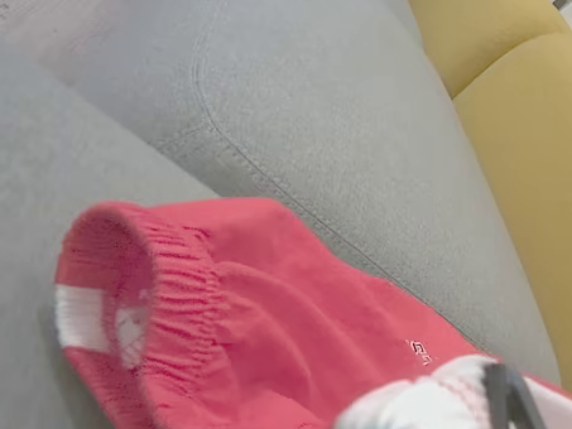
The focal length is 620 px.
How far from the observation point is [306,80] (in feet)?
2.036

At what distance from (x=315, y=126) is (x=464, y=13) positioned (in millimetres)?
1432

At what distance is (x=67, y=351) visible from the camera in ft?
0.607

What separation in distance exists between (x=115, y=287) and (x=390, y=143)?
50.6 centimetres

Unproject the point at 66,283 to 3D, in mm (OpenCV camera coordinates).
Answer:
(-59, 20, 192)

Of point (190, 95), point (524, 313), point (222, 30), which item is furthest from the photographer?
point (524, 313)

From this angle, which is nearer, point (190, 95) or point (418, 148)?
point (190, 95)

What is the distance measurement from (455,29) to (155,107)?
1.444 metres

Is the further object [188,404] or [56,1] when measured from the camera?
[56,1]

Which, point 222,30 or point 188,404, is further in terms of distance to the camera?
point 222,30

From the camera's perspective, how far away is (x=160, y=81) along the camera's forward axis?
53.5 cm

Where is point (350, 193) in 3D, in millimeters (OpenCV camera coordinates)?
(54, -18, 540)

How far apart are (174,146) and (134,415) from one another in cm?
33.0

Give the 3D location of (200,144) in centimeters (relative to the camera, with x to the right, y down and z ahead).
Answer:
(-5.6, -4.7, 48.5)

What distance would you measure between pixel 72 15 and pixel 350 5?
1.544 ft

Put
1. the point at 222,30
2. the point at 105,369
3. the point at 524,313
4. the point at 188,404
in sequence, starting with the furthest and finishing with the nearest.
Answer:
the point at 524,313, the point at 222,30, the point at 105,369, the point at 188,404

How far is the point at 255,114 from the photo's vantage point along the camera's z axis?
51.9cm

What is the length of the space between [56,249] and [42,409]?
0.062 m

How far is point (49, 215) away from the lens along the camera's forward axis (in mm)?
232

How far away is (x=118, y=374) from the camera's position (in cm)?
18.0

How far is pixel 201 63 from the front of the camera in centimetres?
54.6

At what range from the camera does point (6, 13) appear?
1.064m

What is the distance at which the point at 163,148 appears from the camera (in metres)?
0.487
